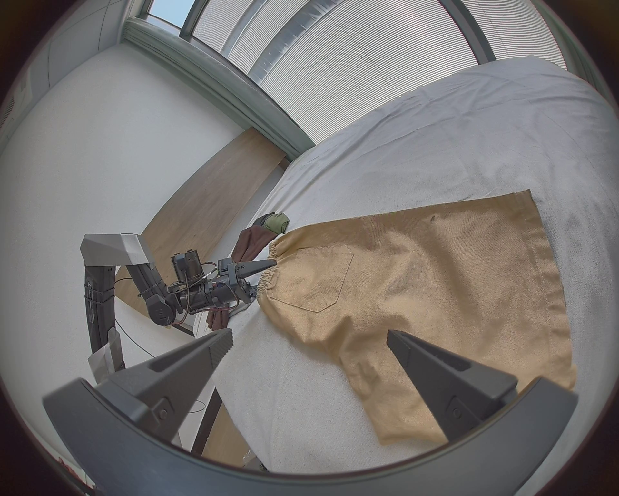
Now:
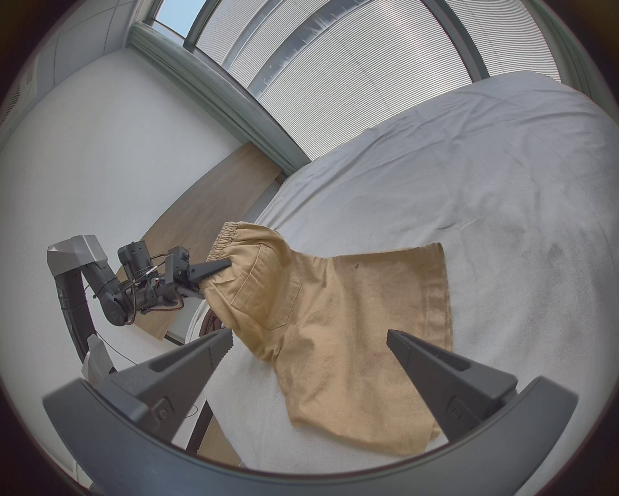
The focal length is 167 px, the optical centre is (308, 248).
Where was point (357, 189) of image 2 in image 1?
[366, 166]
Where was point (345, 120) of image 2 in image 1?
[349, 102]
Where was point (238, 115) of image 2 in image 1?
[239, 100]
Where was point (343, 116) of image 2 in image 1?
[348, 97]
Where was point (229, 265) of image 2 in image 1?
moved
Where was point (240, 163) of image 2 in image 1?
[242, 149]
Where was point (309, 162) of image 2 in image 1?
[313, 145]
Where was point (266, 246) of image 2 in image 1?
moved
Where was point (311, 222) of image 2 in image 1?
[319, 202]
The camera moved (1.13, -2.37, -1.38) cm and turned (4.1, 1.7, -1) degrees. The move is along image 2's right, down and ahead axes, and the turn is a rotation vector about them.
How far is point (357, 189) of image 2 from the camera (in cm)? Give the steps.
In image 1: (366, 166)
Lens distortion: too large to triangulate
Estimated depth ≈ 45.5 cm
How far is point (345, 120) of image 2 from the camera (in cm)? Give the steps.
In image 1: (349, 102)
Lens distortion: too large to triangulate
Estimated depth ≈ 98.1 cm
